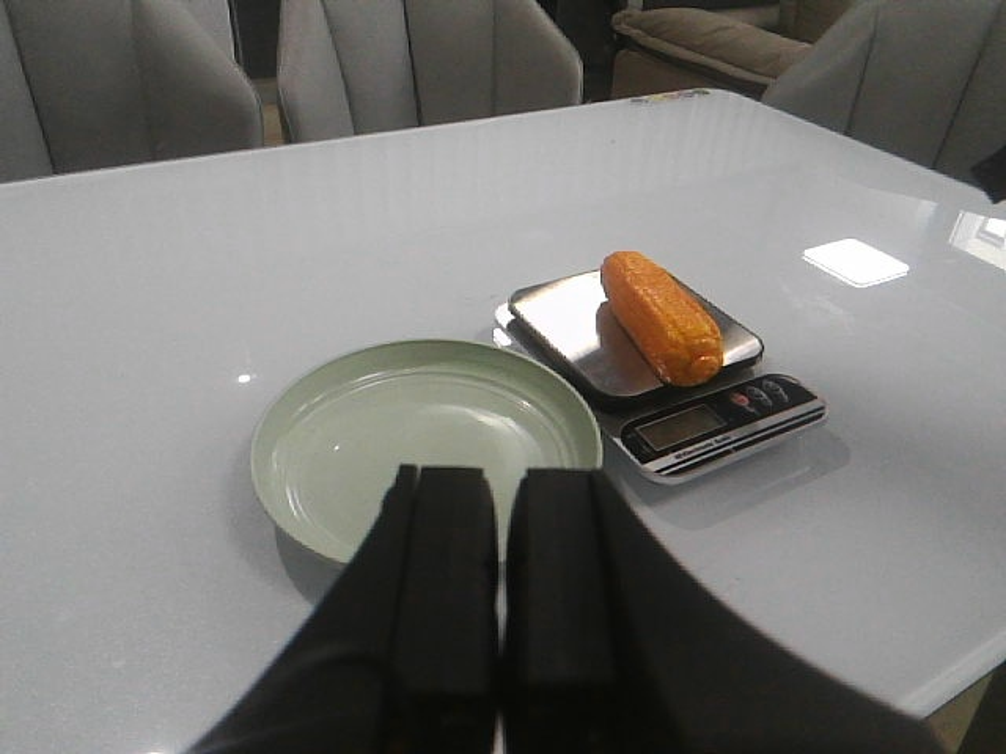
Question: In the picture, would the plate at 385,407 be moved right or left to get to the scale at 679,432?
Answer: right

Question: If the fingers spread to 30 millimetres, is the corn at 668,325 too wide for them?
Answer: yes

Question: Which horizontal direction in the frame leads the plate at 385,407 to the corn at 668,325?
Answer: right

